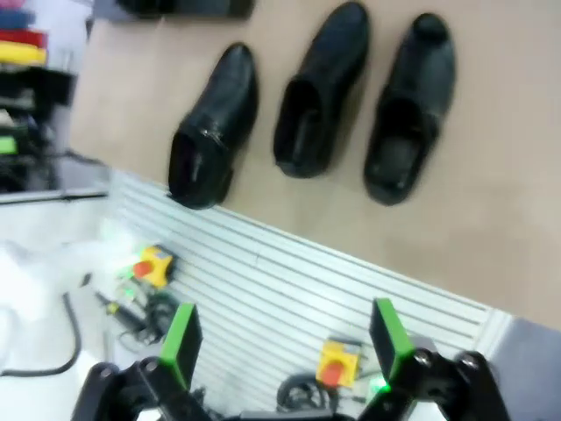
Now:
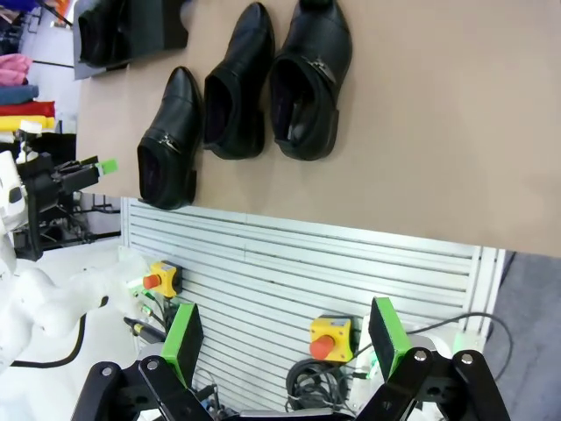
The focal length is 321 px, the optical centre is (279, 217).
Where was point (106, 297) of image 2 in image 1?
[88, 277]
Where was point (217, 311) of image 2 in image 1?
[210, 309]
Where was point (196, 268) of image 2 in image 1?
[195, 261]
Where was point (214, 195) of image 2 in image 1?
[250, 203]
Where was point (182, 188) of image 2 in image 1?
[216, 187]
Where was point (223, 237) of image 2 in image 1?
[235, 236]
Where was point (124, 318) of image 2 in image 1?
[97, 295]
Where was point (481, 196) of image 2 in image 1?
[527, 274]
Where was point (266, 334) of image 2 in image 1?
[262, 342]
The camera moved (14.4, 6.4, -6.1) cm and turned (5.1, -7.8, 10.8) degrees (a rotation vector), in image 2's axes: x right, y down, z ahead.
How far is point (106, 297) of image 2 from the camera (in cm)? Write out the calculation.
In image 1: (88, 277)
Lens distortion: too large to triangulate
Depth by eye: about 78.6 cm
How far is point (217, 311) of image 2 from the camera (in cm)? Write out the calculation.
In image 1: (210, 309)
Lens distortion: small
Corrected for the turn = (210, 309) rotated by (-5.1, 7.8, -10.8) degrees = (274, 346)
Shift in x = 274 - 217 = 57 px
Pixels from centre = 274 - 279 = -5 px
Depth = (focal length * move right - pixels from centre * move ahead) / shift = (321 * 14.4 - (-5) * (-6.1)) / 57 = (4622.4 - 30.5) / 57 = 4591.9 / 57 = 80.6 cm
